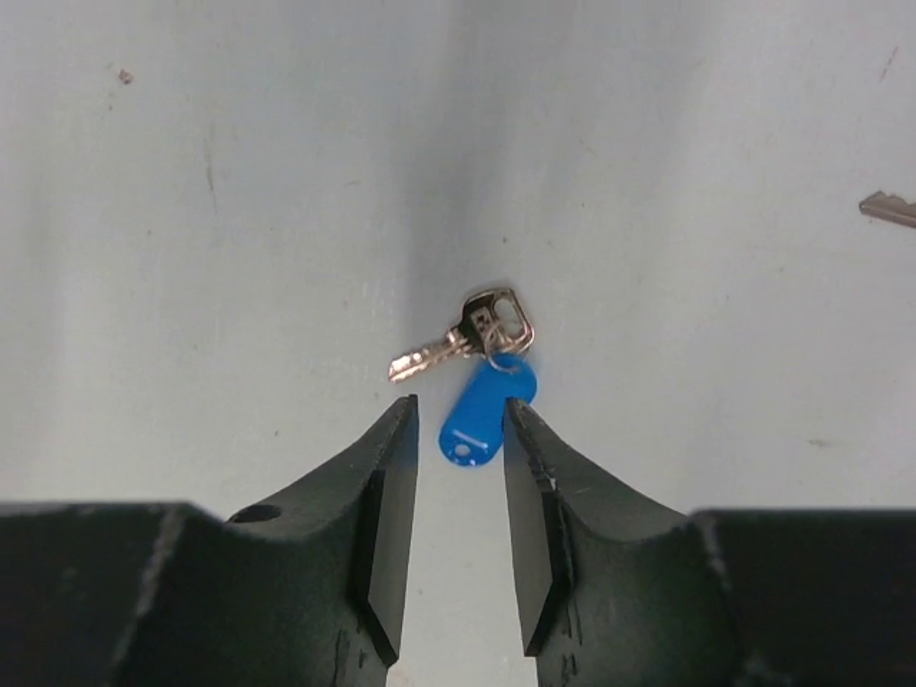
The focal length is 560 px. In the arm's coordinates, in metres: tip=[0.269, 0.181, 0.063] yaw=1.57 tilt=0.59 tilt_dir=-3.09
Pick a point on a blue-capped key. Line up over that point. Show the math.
Blue-capped key: pixel (473, 430)
Spot straight below the gripper: (466, 355)
Offset right in the picture ≈ 0.002 m
Offset up in the picture ≈ -0.027 m
Picture right, in the arm's axes = (cos(yaw), sin(yaw)) = (cos(1.57), sin(1.57)) = (0.001, 1.000)
Picture up, in the arm's axes = (-sin(yaw), cos(yaw)) = (-1.000, 0.001)
Move = offset right × picture right + offset up × picture up = 0.002 × (0.001, 1.000) + (-0.027) × (-1.000, 0.001) = (0.027, 0.002) m
Target = tip + move = (0.269, 0.181) + (0.027, 0.002) = (0.296, 0.183) m
Length of the move = √(0.027² + 0.002²) = 0.027 m
Lined up to begin with (within 0.02 m)? 0.027 ≥ 0.02, so no
